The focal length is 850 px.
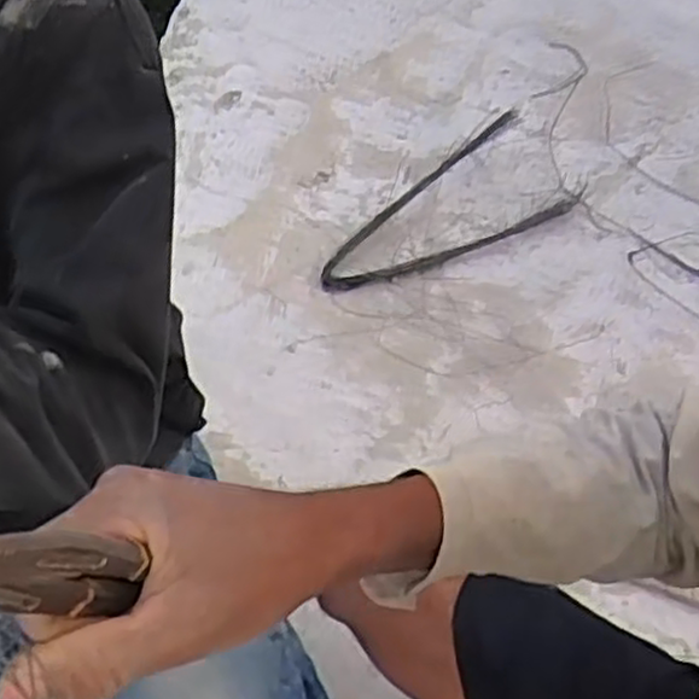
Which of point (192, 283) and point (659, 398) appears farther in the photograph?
point (192, 283)

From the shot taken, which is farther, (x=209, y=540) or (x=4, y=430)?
(x=4, y=430)

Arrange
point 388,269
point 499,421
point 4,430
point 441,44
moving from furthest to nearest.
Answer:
1. point 441,44
2. point 388,269
3. point 499,421
4. point 4,430

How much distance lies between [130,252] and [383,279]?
2.814 feet

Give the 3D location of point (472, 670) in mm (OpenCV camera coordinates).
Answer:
(98, 254, 683)

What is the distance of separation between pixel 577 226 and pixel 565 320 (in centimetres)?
21.1

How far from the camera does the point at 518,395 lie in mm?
1174

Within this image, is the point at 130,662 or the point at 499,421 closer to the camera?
the point at 130,662

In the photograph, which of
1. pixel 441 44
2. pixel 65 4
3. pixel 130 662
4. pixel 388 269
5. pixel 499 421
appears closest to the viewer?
pixel 130 662

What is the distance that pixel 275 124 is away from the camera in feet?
5.233

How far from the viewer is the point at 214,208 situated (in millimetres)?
1481

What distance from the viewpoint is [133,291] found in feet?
1.586

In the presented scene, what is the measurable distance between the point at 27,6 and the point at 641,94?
135.9 cm

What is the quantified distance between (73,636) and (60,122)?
323mm

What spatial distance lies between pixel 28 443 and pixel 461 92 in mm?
1404

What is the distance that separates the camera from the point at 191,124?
1.646 meters

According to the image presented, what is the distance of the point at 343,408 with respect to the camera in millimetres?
1188

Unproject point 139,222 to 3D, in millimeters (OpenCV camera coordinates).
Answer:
(-123, -75, 503)

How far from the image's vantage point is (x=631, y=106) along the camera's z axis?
158.1 cm

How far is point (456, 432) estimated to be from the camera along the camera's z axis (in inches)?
45.27

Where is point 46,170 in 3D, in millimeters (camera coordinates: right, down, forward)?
(-183, -108, 516)

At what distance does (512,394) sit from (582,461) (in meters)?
0.735

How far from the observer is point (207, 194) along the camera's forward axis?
4.937ft
